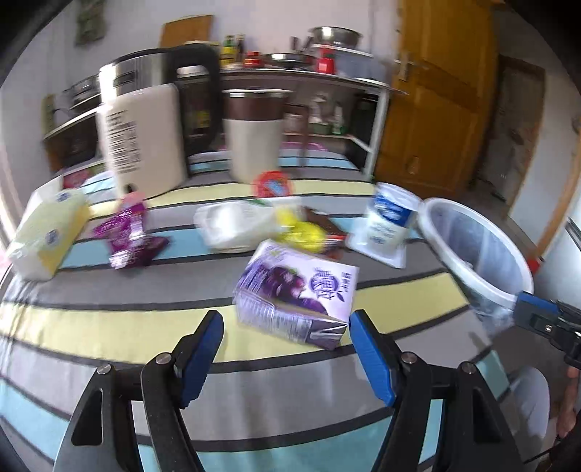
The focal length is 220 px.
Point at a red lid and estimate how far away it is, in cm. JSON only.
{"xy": [274, 183], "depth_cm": 24.7}
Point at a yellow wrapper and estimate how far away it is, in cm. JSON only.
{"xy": [301, 228], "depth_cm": 16.6}
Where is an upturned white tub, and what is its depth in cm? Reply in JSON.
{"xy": [388, 221], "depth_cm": 18.5}
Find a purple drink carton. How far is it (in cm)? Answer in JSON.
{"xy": [298, 290], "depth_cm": 13.3}
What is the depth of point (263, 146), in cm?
27.3
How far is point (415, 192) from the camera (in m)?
1.23
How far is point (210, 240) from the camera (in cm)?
18.3
